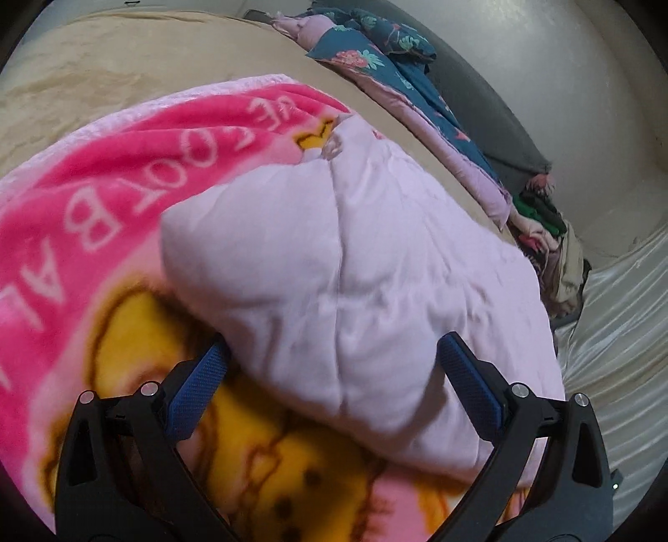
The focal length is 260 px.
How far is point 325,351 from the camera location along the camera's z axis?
9.0 centimetres

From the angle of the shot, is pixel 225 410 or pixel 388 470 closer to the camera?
pixel 225 410

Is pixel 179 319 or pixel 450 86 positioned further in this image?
pixel 450 86

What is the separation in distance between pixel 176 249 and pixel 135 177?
10.8cm

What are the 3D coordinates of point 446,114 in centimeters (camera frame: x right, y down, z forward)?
(56.4, -75.3, 103.0)

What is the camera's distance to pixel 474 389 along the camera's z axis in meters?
0.07

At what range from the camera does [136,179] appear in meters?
0.13

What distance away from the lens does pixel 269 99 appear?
28.8cm

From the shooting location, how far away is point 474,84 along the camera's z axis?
1.28m

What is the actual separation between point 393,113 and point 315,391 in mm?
1082

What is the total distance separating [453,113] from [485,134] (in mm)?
284

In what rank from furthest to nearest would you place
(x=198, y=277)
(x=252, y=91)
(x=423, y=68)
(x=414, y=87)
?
(x=423, y=68) > (x=414, y=87) > (x=252, y=91) > (x=198, y=277)

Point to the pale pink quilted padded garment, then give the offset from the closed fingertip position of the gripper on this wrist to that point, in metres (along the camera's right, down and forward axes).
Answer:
(346, 267), offset (0.005, -0.034, -0.038)

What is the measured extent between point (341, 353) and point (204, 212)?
7.2cm

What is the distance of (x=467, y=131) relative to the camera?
1.46 meters

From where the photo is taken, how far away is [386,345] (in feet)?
0.31

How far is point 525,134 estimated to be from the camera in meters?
1.41

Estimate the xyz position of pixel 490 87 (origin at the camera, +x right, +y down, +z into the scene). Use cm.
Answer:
(118.3, -134.4, 131.7)
